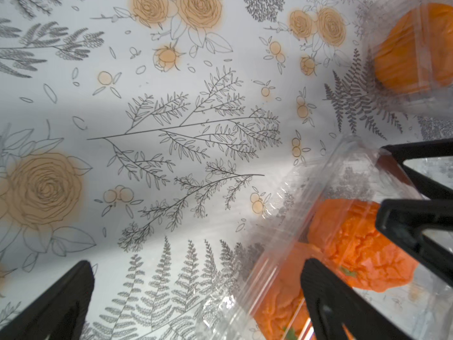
How much up-down offset separates the container near (432,25) from the TCP's approach line in the tool frame? -> Moving 92 millimetres up aligns it.
Sideways adjustment for the container near (432,25)? -> Estimate: 209 millimetres right.
How much more must the gripper move forward for its fingers to be level with the container near (432,25)? -> The container near (432,25) is 153 millimetres ahead.
